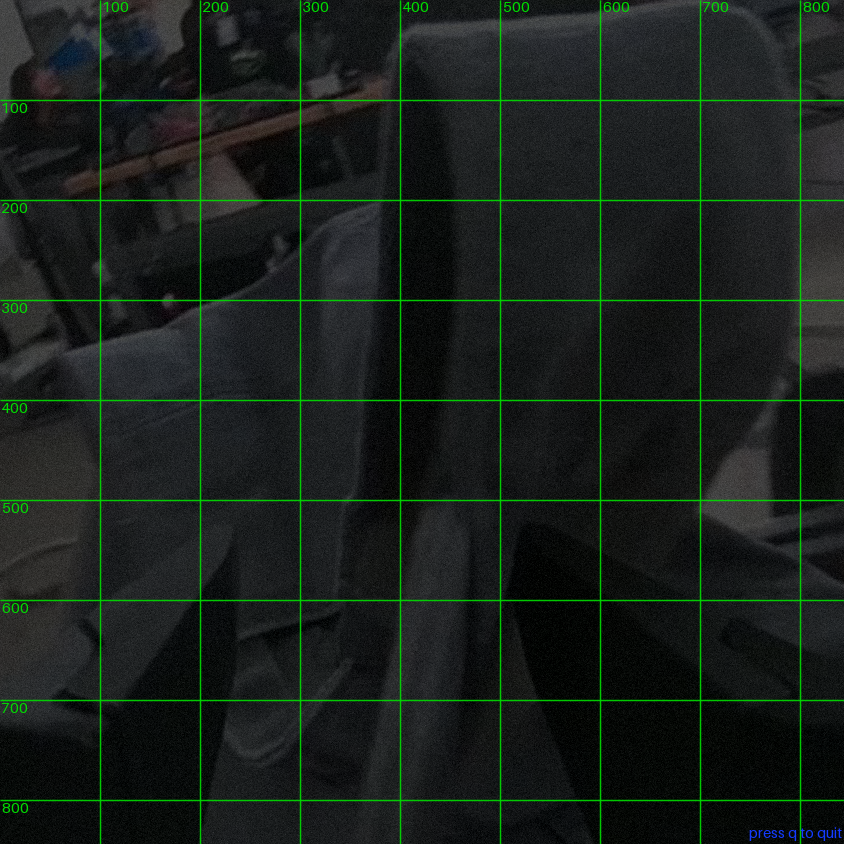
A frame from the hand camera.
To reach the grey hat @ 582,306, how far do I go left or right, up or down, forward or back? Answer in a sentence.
The displacement from the fingertips to the grey hat @ 582,306 in the end-effector frame is 24 millimeters to the right, 35 millimeters up and 3 millimeters forward.
